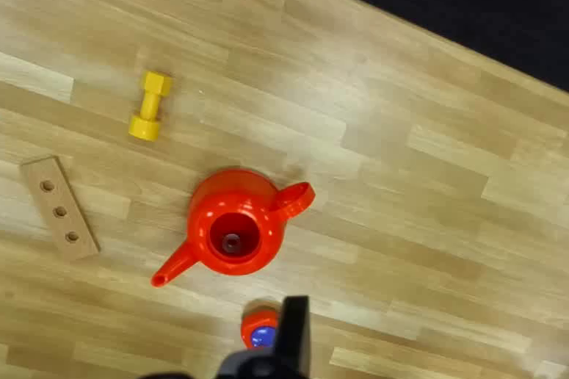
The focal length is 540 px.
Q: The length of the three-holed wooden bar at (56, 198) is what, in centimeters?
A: Roughly 11.7 centimeters.
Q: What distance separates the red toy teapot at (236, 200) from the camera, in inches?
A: The red toy teapot at (236, 200) sits about 21.3 inches away.
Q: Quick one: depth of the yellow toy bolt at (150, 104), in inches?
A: Around 21.5 inches.
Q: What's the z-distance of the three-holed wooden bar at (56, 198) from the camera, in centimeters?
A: 58.4 centimeters.
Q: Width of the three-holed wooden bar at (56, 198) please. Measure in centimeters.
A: Somewhere near 4.4 centimeters.
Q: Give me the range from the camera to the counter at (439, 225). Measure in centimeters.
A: Somewhere near 66.8 centimeters.
